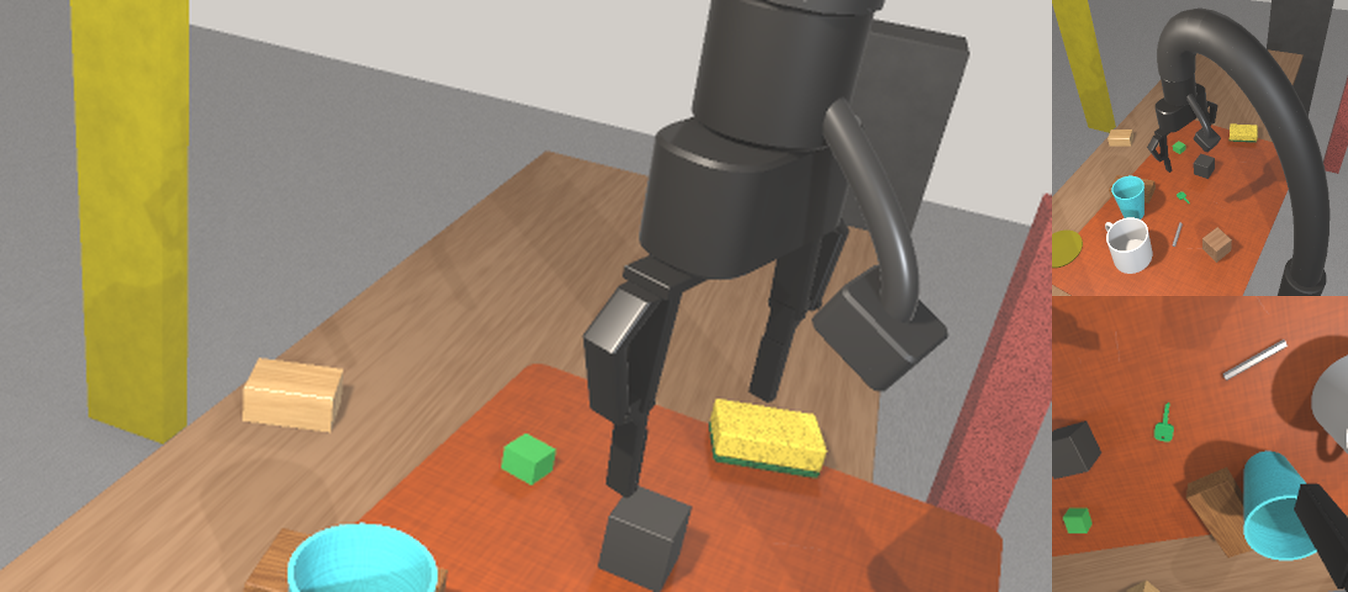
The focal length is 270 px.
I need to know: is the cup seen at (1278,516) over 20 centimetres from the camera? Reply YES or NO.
YES

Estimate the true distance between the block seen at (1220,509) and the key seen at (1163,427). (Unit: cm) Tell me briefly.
The distance is about 12.2 centimetres.

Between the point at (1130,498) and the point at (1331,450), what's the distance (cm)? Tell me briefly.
26.5 centimetres or so.

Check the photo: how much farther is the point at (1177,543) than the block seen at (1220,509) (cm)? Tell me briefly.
7.7 centimetres more distance.

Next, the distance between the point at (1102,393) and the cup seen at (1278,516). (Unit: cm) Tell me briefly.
My estimate is 24.6 centimetres.

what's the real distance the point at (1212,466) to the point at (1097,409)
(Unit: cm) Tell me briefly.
I'd say 15.9 centimetres.

